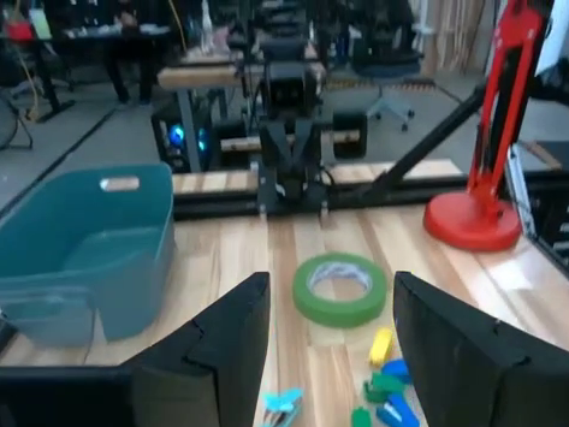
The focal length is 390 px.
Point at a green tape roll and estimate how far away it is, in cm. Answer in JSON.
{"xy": [337, 265], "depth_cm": 54.1}
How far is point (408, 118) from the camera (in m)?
3.493
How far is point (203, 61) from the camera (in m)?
1.897
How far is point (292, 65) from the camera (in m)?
0.463
